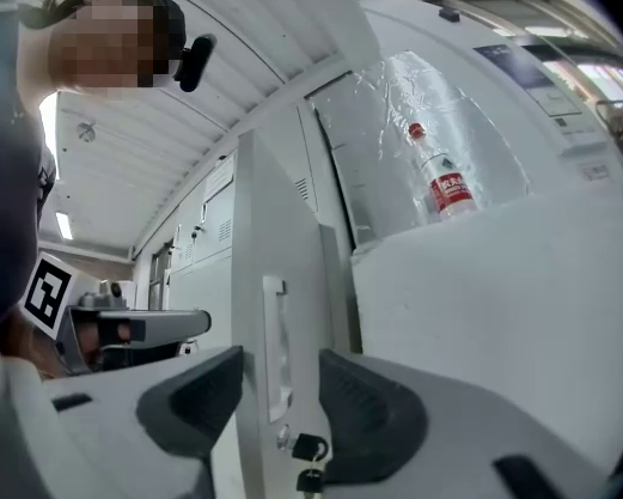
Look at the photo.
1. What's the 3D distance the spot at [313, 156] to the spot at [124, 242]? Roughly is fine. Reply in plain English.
The 3D distance between the spot at [313, 156] and the spot at [124, 242] comes to 193 inches.
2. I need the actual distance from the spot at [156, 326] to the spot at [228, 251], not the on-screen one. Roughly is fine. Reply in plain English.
The distance from the spot at [156, 326] to the spot at [228, 251] is 17 inches.
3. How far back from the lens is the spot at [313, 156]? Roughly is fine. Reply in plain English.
The range from the camera to the spot at [313, 156] is 17 inches.
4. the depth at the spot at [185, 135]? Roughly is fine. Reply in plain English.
Measured from the camera, the spot at [185, 135] is 55 inches away.
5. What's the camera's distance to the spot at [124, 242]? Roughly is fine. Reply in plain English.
From the viewpoint of this photo, the spot at [124, 242] is 112 inches away.
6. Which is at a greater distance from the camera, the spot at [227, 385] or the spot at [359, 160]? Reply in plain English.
Of the spot at [227, 385] and the spot at [359, 160], the more distant from the viewpoint is the spot at [359, 160].
